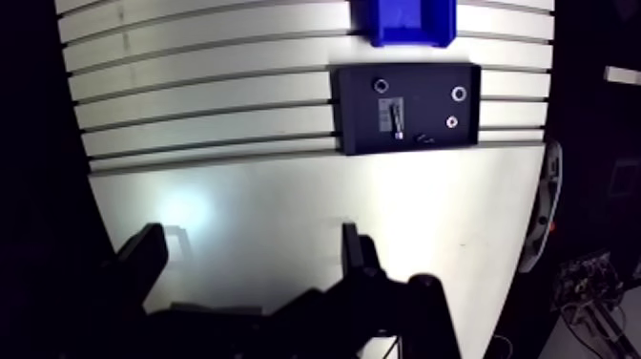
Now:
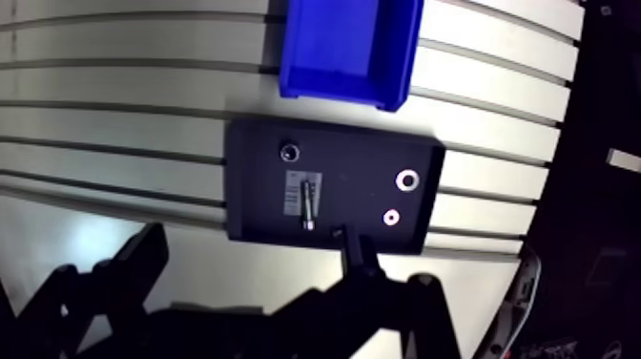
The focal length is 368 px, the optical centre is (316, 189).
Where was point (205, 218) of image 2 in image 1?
[321, 147]
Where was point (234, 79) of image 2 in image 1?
[332, 41]
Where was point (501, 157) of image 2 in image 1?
[516, 70]
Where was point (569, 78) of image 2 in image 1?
[552, 9]
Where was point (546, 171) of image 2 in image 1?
[548, 76]
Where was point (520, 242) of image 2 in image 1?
[542, 131]
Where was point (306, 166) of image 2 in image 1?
[392, 94]
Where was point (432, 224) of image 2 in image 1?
[481, 124]
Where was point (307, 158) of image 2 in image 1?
[392, 88]
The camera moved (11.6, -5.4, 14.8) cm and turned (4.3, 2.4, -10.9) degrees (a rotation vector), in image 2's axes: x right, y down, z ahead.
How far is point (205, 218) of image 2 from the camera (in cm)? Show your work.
Match in image 1: (321, 147)
Lens distortion: small
Without the rotation = (321, 147) rotated by (-4.3, -2.4, 10.9) degrees = (311, 175)
Parallax in x = 311 - 205 = 106 px
Pixels from centre = 311 - 316 = -5 px
Depth = (focal length × move right - pixels from centre × move ahead) / parallax = (368 × 11.6 - (-5) × 14.8) / 106 = (4268.8 - (-74)) / 106 = 4342.8 / 106 = 41.0 cm
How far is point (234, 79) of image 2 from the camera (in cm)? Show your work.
Match in image 1: (332, 41)
Lens distortion: too large to triangulate
Depth ≈ 34.2 cm
